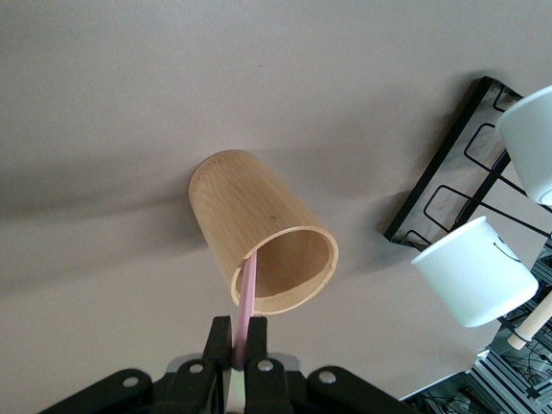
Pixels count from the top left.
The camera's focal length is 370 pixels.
Looking at the bamboo holder seen at (248, 213), how wide is it, in cm?
A gripper closing on the bamboo holder seen at (248, 213) needs an opening of about 7.4 centimetres.
The bamboo holder seen at (248, 213) — how long is it, in cm?
The longest side of the bamboo holder seen at (248, 213) is approximately 14.4 centimetres.
Tell me the distance from the viewpoint to the bamboo holder seen at (248, 213). I need it in cm.
Relative to the camera, the bamboo holder seen at (248, 213) sits at a depth of 25.7 centimetres.
